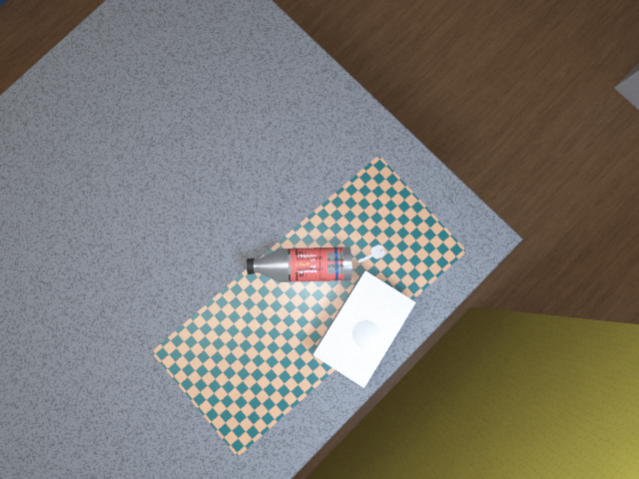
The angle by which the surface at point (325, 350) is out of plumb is 90 degrees.
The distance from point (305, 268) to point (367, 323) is 15 centimetres.
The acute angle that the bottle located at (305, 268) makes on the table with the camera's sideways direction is 1 degree.
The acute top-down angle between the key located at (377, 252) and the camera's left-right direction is 27 degrees.
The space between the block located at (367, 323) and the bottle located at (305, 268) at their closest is 1 centimetre.
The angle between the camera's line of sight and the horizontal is 84 degrees.
